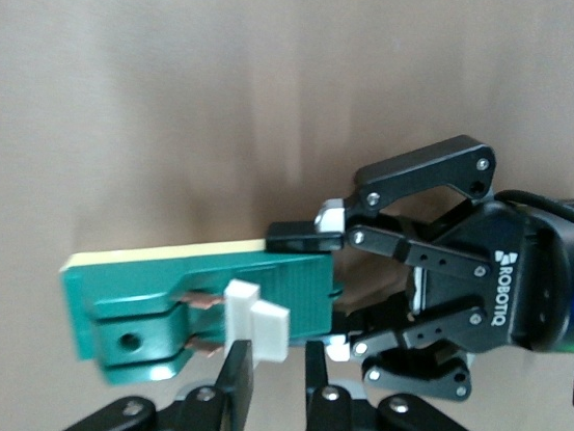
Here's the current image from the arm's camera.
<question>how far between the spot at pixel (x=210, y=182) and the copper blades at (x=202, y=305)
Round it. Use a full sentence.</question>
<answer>A string stretched from the spot at pixel (x=210, y=182) to the copper blades at (x=202, y=305) would measure 6 cm.</answer>
